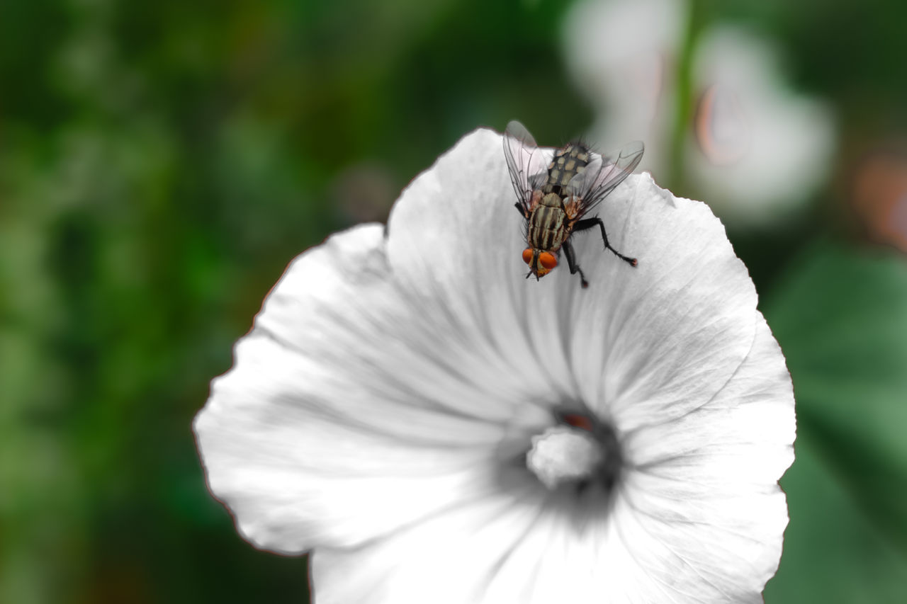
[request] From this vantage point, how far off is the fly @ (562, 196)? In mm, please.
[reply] approximately 135 millimeters
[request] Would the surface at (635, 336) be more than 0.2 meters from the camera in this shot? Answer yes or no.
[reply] no
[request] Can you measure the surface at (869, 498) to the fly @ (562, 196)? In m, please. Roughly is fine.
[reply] approximately 0.06 meters
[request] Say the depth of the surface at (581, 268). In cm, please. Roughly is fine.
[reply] approximately 13 centimeters
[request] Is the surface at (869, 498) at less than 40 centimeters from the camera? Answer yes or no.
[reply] yes
